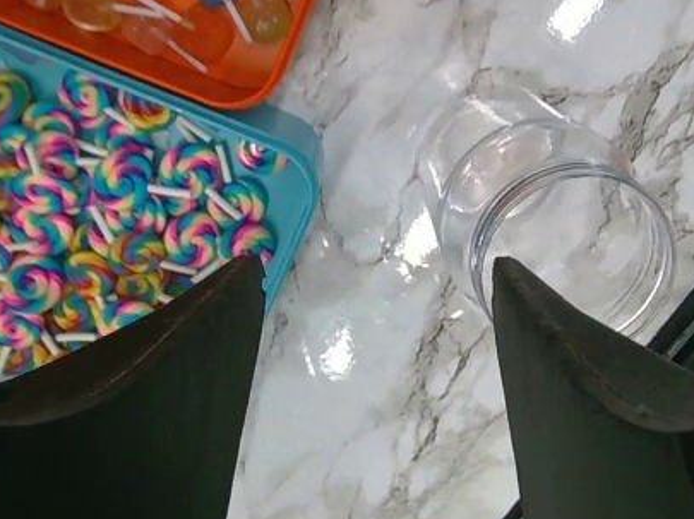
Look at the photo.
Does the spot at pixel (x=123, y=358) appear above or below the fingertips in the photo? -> Below.
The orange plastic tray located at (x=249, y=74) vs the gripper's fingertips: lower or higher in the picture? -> Higher.
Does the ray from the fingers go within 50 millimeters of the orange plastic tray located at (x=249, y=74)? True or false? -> False.
